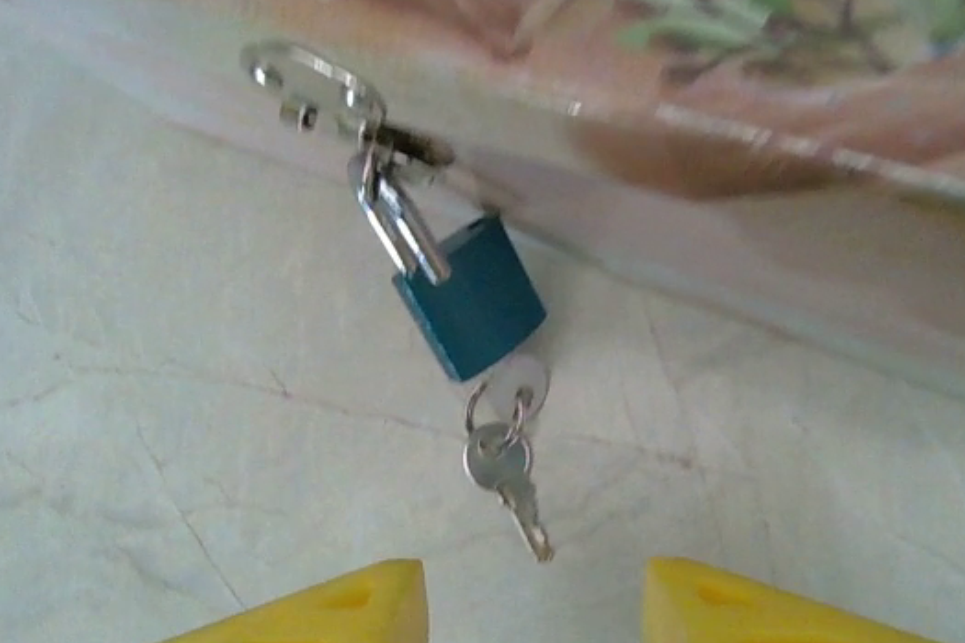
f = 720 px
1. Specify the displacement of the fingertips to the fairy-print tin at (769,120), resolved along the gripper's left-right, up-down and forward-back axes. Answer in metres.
right: 0.022m, up: 0.060m and forward: 0.002m
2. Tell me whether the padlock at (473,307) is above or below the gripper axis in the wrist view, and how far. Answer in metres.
up: 0.013m
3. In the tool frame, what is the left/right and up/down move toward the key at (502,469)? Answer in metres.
left: 0.006m and down: 0.025m
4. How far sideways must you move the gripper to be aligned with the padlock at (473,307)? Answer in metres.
left: 0.011m
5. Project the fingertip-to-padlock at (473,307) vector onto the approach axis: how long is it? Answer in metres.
approx. 0.059m
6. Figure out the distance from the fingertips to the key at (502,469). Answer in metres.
approx. 0.064m
